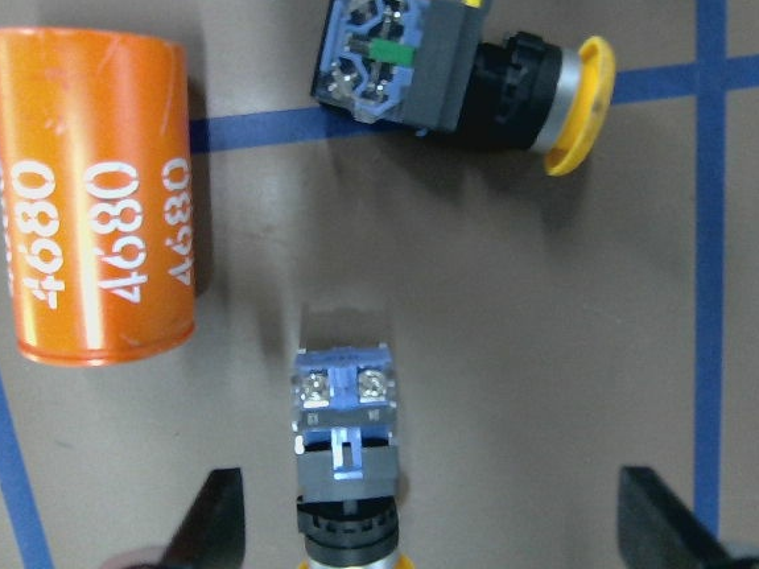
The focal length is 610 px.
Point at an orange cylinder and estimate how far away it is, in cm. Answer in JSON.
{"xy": [90, 119], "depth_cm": 13.9}
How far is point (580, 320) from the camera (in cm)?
20.7
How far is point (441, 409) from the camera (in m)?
0.210
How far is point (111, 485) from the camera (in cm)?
20.7
